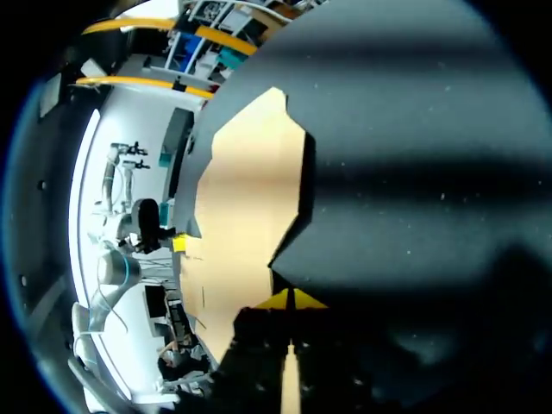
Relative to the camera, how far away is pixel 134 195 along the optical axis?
2.082 m

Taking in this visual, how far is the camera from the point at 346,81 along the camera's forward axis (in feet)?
0.325

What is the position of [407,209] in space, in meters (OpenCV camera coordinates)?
(0.057, -0.006, 0.072)

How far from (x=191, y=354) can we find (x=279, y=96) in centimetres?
296.7

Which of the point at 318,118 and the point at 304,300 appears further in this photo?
the point at 318,118

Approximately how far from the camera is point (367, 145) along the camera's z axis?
8.9cm

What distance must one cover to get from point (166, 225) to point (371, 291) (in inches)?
114.34

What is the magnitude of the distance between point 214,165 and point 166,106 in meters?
3.377

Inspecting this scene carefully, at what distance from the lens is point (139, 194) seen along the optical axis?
2.129m

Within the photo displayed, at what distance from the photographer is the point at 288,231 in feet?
0.431

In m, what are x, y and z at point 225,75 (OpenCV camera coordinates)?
(-1.088, -2.524, 2.218)

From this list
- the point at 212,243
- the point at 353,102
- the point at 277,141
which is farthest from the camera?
the point at 212,243

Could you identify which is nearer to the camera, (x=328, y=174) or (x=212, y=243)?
(x=328, y=174)

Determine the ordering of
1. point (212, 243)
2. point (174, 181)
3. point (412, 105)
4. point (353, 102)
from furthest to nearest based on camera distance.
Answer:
point (174, 181)
point (212, 243)
point (353, 102)
point (412, 105)

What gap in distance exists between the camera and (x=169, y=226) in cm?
231.1

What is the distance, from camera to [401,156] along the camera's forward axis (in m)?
0.075

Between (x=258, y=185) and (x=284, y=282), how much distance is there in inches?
3.50

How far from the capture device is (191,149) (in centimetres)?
49.7

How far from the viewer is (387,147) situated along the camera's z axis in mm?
80

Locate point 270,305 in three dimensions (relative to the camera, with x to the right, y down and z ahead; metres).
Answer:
(-0.010, 0.045, 0.089)

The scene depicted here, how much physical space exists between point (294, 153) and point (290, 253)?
0.241ft

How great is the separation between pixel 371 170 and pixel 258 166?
111 millimetres

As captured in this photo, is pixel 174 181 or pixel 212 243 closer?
pixel 212 243
